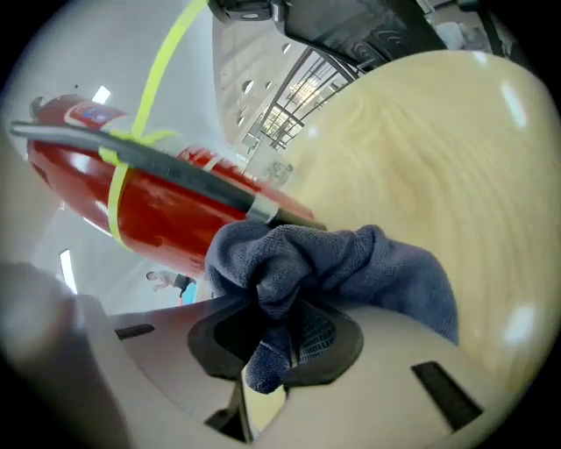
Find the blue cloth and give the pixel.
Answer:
(351, 264)

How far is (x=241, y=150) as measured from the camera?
4.744 metres

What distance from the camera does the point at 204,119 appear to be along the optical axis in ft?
10.266

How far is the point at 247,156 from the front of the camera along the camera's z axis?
4.847 m
